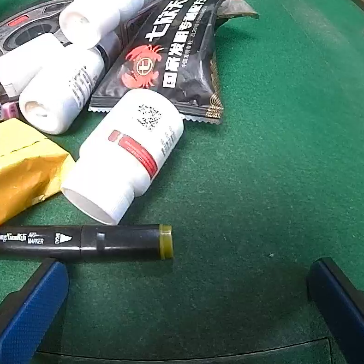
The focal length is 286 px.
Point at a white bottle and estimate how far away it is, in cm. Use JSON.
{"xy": [128, 151], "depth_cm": 11.6}
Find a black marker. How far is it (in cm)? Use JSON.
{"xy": [72, 241], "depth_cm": 11.3}
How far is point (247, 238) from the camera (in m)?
0.126
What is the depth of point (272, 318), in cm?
10.7
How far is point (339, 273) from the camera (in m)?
0.093
